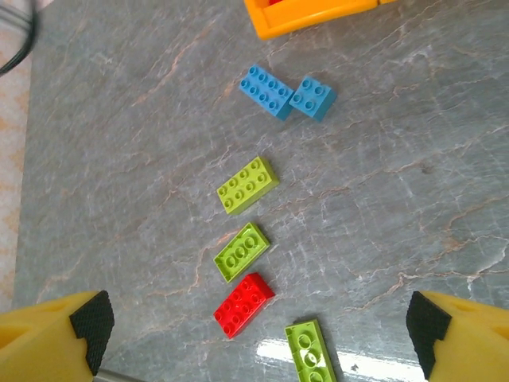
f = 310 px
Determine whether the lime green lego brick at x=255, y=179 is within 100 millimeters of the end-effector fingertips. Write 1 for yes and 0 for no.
0
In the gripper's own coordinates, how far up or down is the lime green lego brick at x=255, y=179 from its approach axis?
down by 60 millimeters
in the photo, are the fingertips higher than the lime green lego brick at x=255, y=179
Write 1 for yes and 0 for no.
0
